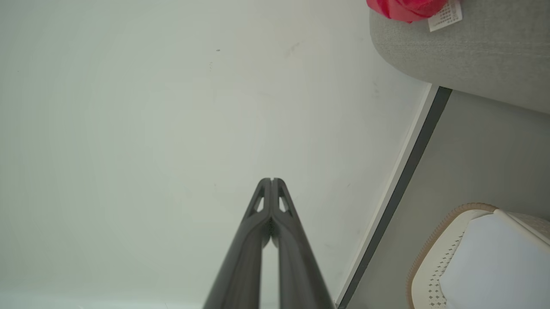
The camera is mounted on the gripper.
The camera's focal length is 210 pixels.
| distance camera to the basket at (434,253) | 40.2 centimetres |
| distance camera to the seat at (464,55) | 18.9 centimetres |
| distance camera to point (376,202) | 68.4 centimetres |
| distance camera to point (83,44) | 44.0 centimetres |
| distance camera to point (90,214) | 66.0 centimetres |
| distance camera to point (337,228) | 72.9 centimetres |
